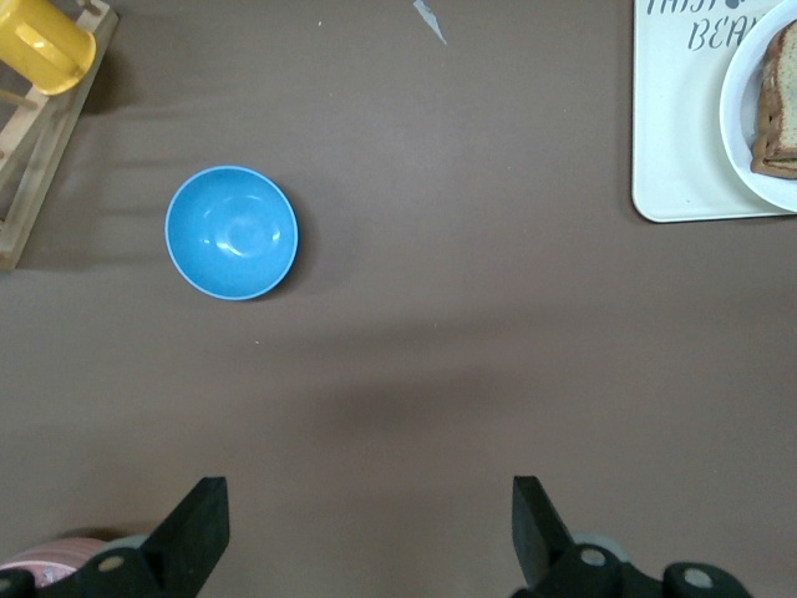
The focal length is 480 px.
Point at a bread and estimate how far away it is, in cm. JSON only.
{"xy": [776, 142], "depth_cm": 46.9}
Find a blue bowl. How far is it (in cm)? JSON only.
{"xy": [231, 223], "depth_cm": 51.8}
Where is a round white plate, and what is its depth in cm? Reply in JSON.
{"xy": [742, 77], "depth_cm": 50.0}
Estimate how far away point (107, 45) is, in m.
0.50
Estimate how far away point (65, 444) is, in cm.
56.6
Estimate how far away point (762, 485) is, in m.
0.57
